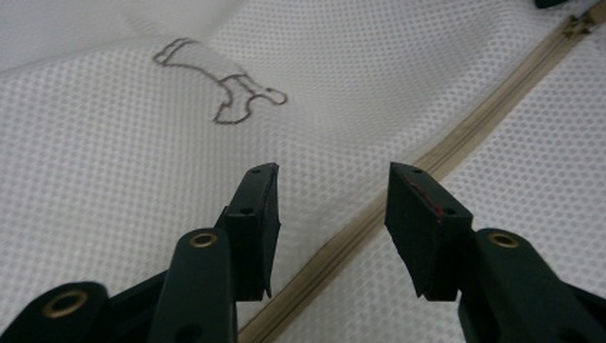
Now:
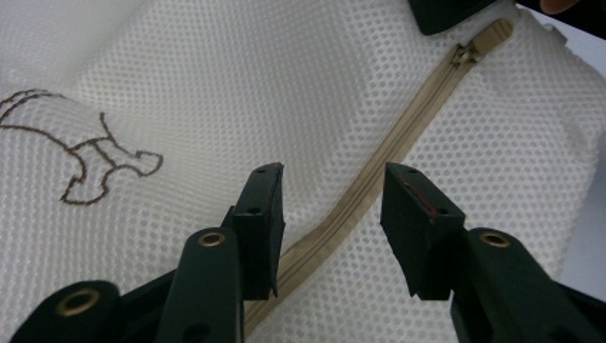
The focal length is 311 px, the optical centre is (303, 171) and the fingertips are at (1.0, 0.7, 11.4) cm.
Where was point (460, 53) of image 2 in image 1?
[574, 24]
